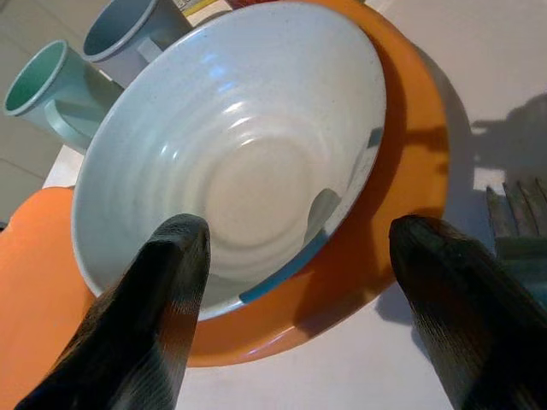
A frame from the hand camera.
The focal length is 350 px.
The white bowl at x=231, y=162 to point x=470, y=121, how far in mm?
Answer:
129
Point x=306, y=103 to point x=507, y=72, how far in mm?
Answer:
100
Point x=114, y=222 to point x=401, y=125, how far in mm?
Answer:
146
Point x=174, y=207 to point x=172, y=83, how far in mm?
Answer:
72
Find the depth of the white bowl at x=231, y=162. (in mm)
Answer:
207
Is point x=306, y=103 less than 390 mm from the camera?
Answer:
yep
What's the range from the camera to point x=401, y=125 in mm?
Answer:
125
Work out which of point x=172, y=83 and point x=470, y=121 is closer to the camera.
Answer:
point x=470, y=121
